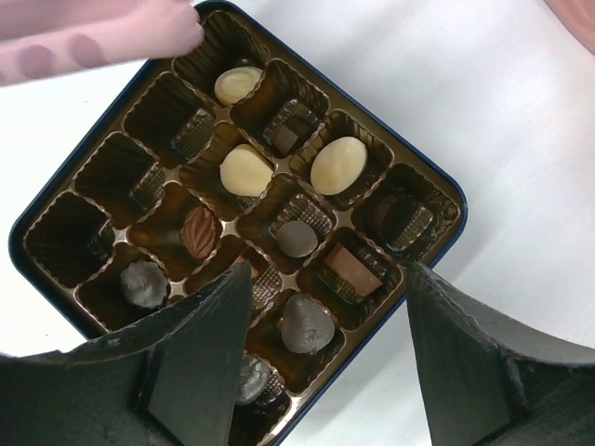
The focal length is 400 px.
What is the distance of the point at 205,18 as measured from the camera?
21.9 centimetres

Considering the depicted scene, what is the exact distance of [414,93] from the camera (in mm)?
249

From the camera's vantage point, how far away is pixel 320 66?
0.261 m

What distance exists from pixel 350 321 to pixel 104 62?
0.159m

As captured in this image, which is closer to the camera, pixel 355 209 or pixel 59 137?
pixel 355 209

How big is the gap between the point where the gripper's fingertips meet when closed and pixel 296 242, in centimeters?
8.3

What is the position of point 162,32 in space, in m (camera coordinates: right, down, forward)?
(-0.049, -0.070, 0.152)

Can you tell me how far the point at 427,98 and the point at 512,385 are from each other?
0.222 metres

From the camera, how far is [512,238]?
0.769 ft

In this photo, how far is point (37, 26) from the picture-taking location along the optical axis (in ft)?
0.514

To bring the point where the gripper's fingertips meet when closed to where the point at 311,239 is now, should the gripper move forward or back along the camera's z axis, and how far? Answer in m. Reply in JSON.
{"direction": "forward", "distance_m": 0.081}

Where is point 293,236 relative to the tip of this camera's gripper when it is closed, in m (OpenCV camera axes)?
(-0.013, -0.010, 0.084)

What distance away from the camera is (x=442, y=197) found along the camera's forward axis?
0.653 feet

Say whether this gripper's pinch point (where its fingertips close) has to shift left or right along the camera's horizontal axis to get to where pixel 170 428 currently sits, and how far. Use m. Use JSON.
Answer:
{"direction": "left", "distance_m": 0.035}

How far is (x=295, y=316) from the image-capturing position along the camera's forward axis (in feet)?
0.746

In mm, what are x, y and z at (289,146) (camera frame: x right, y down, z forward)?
(-4, -44, 232)

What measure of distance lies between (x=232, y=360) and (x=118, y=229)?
135 millimetres

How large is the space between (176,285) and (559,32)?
10.73 inches

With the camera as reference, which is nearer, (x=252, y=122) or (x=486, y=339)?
(x=486, y=339)

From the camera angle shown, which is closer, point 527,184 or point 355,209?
point 355,209

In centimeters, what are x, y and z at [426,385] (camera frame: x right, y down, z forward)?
(3.7, 4.7, 11.3)

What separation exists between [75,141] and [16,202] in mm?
60

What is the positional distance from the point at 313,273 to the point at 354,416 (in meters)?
0.098

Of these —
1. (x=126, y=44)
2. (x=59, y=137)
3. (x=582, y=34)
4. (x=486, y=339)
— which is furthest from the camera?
(x=59, y=137)

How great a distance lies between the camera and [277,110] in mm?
254

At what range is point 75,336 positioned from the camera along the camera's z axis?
0.925 feet

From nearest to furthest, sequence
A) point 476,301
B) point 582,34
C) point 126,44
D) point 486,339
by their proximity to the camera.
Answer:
point 486,339, point 476,301, point 126,44, point 582,34
